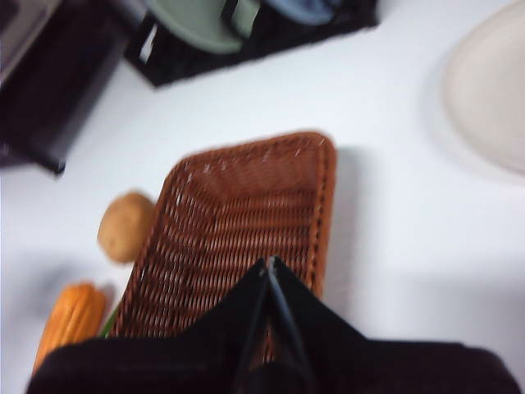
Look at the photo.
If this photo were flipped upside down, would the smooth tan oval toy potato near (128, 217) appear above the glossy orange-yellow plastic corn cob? no
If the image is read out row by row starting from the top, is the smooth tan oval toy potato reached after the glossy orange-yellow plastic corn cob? no
